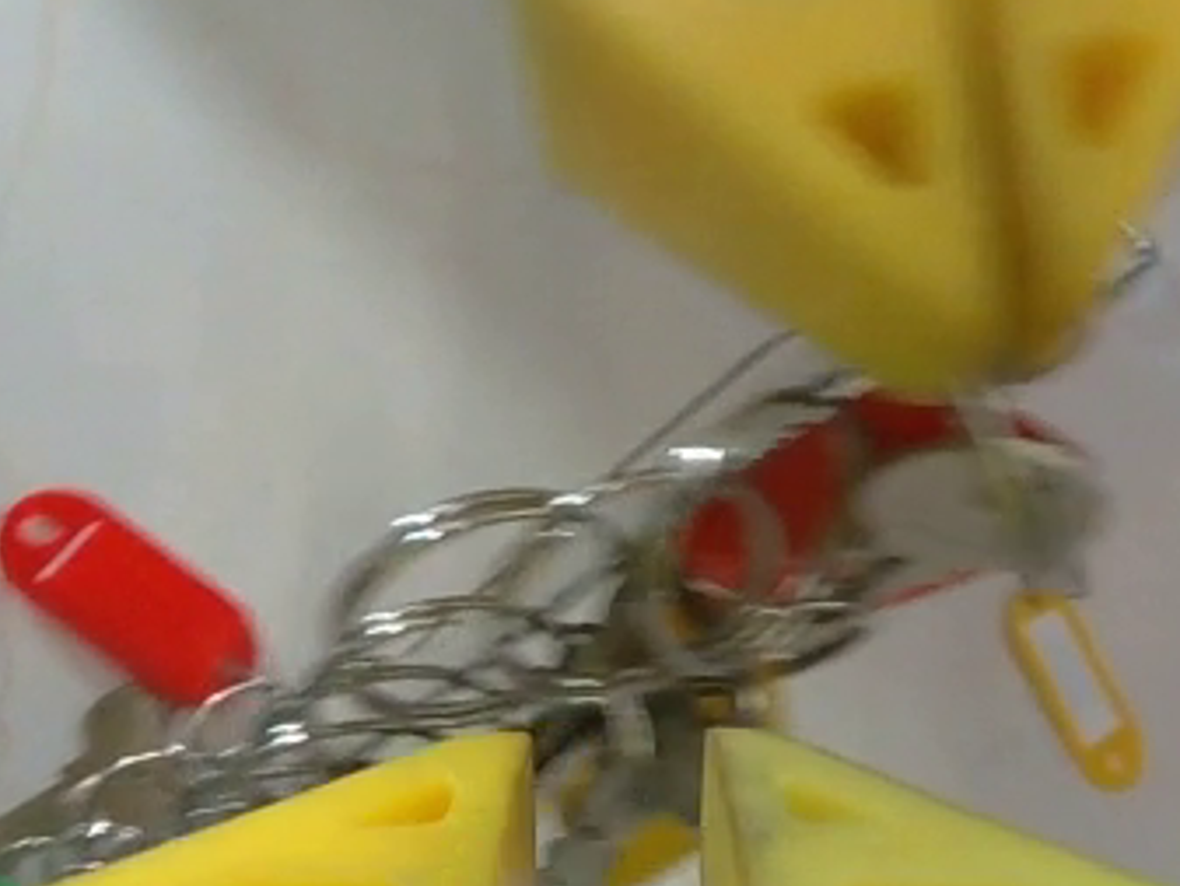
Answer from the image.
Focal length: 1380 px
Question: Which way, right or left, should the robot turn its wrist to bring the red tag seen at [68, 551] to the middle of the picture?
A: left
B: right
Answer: A

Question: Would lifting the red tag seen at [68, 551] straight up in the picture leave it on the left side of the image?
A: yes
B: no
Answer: A

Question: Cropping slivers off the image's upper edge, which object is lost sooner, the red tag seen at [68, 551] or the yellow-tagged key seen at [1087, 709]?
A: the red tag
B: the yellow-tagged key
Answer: A

